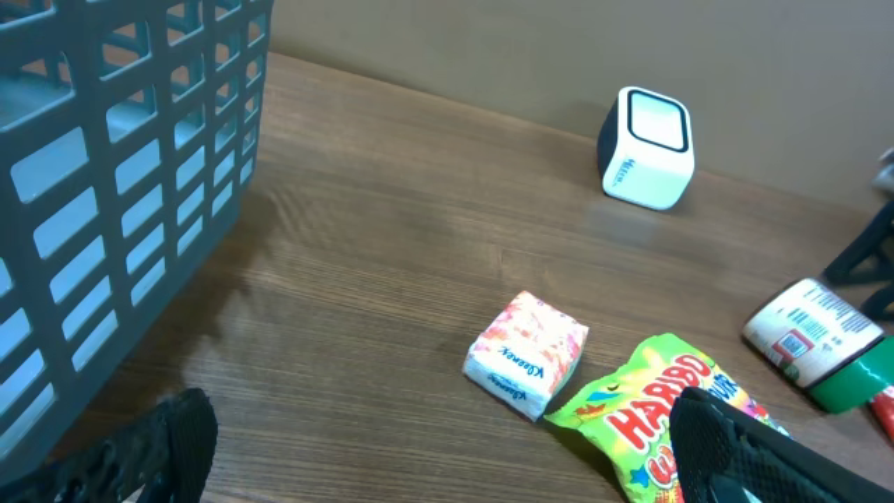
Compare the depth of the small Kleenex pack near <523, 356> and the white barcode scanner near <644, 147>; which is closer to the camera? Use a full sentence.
Of the small Kleenex pack near <523, 356> and the white barcode scanner near <644, 147>, nearest the camera position is the small Kleenex pack.
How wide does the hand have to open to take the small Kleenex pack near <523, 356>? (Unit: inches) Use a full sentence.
The true width of the small Kleenex pack near <523, 356> is 2.1 inches.
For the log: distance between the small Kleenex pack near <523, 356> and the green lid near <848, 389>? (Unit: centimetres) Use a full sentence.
The 3D distance between the small Kleenex pack near <523, 356> and the green lid near <848, 389> comes to 24.0 centimetres.
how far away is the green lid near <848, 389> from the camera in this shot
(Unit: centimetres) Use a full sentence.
From the lens, the green lid near <848, 389> is about 31.1 centimetres away.
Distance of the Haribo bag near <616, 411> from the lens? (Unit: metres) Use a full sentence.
In this image, the depth of the Haribo bag near <616, 411> is roughly 0.258 metres.
